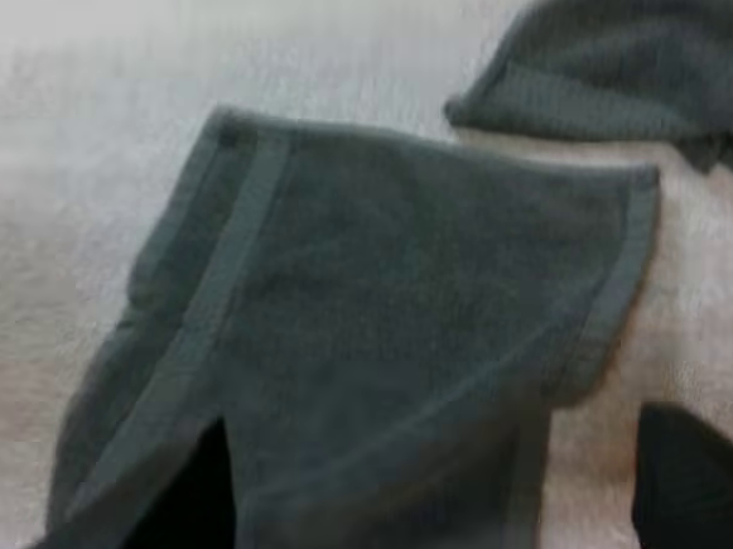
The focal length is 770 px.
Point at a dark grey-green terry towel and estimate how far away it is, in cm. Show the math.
Pixel: (382, 303)
Edges: (120, 320), (592, 384)
Apparent span = sqrt((592 - 120)**2 + (384 - 320)**2) = 476 px
True span ~ 23.3 cm
Distance from the camera = focal length * true span / apparent span = 770 * 23.3 / 476 = 37.7 cm
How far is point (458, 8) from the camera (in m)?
0.41
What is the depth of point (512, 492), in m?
0.32
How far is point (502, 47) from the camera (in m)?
0.38
